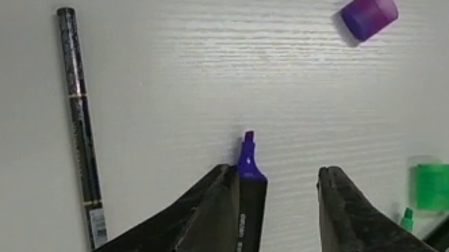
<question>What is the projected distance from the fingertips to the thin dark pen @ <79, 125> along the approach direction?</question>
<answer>92 mm</answer>
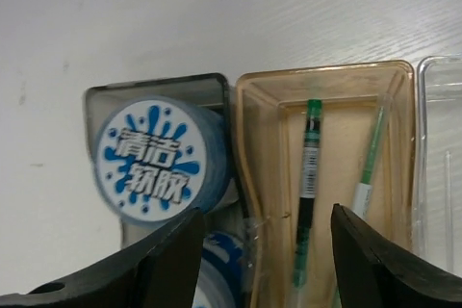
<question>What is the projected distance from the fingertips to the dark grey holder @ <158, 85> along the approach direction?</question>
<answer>68 mm</answer>
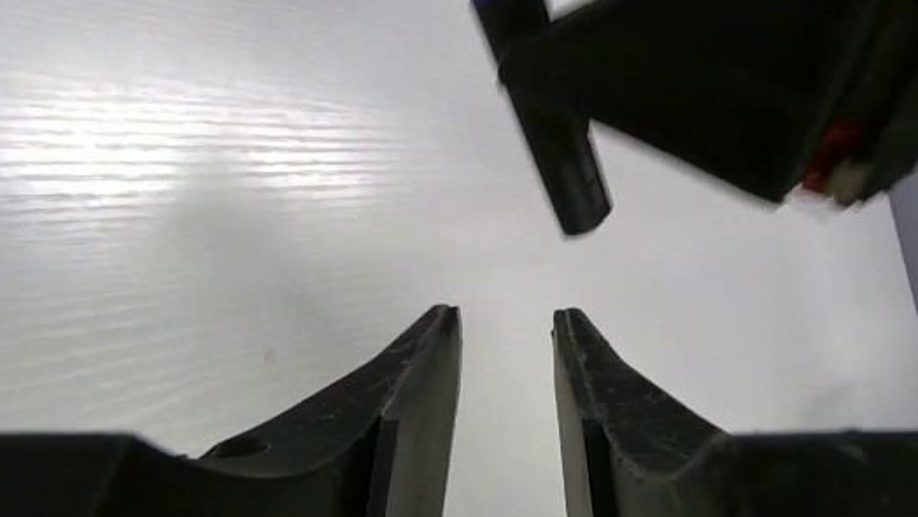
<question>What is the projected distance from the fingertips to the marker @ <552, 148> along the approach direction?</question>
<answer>58 mm</answer>
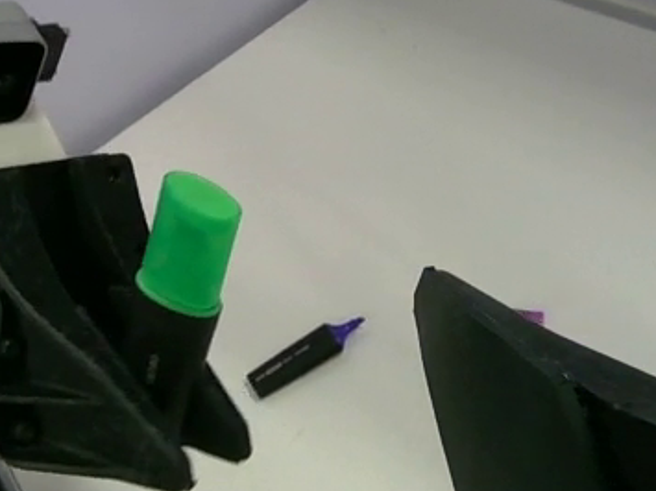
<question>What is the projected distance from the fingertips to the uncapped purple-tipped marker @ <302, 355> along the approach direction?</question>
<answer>179 mm</answer>
